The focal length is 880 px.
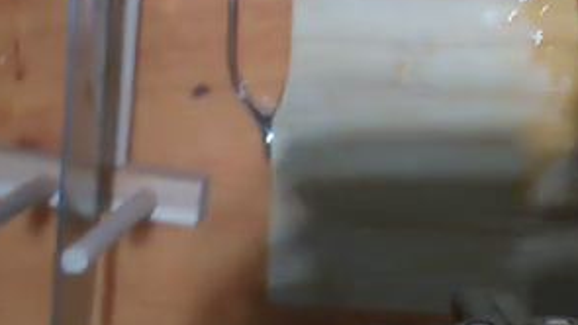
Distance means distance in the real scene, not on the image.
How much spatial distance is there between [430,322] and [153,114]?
5.81 inches

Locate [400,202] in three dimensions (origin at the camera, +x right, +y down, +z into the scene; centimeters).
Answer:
(4.6, 1.7, 36.7)

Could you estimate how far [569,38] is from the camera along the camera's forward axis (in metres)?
0.347

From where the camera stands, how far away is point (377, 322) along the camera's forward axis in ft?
1.253

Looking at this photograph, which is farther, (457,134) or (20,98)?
(20,98)

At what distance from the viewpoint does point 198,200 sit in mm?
373

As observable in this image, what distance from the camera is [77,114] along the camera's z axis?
30.6 centimetres

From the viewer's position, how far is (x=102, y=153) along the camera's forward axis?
1.210 ft

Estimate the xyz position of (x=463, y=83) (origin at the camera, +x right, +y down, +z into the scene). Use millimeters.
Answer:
(71, -32, 355)

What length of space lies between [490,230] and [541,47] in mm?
78

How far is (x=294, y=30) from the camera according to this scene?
1.174ft

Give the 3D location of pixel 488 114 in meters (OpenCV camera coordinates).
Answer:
(0.081, -0.019, 0.356)

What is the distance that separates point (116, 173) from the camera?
37.5 cm

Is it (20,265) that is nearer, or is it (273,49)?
(273,49)

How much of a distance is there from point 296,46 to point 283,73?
0.021 m

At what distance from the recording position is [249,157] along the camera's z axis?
38.5 centimetres

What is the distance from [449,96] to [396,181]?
4.1cm

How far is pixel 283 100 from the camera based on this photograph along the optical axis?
36.4 centimetres

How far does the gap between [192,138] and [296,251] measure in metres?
0.067

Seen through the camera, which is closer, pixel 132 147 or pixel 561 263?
pixel 561 263

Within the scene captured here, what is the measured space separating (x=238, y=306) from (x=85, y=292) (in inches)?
2.94
